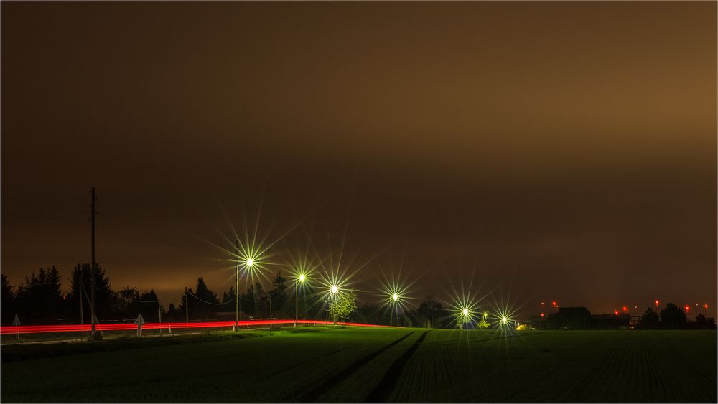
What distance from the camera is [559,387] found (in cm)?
2681

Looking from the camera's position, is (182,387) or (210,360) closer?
(182,387)

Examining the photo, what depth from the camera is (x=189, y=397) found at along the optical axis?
23297mm

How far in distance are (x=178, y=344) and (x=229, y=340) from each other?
385 inches

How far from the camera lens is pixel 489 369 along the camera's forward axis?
34812 millimetres

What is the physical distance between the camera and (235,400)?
22875 mm

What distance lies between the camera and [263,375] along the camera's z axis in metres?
30.6

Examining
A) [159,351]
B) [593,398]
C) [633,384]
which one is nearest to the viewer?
[593,398]

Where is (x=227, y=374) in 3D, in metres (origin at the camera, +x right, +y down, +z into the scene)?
(-5.60, 7.32, 31.12)

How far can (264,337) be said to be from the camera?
71875 mm

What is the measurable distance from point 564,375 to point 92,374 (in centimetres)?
2008

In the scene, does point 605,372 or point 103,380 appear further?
point 605,372

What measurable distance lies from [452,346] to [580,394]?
106 ft

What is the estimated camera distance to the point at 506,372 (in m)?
33.4

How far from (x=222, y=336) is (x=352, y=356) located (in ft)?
85.8

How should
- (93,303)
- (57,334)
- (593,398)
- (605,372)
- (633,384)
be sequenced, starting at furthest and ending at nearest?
(57,334) → (93,303) → (605,372) → (633,384) → (593,398)

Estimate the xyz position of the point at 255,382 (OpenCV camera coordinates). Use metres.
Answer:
(-3.90, 6.85, 27.75)

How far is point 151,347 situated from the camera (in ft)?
164

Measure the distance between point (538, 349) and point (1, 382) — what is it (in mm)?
38508

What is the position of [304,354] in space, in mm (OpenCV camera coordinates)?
(-3351, 9410, 45281)

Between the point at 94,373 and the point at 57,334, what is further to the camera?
the point at 57,334

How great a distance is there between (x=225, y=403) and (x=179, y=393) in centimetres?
315

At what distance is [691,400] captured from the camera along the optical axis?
23.6 metres
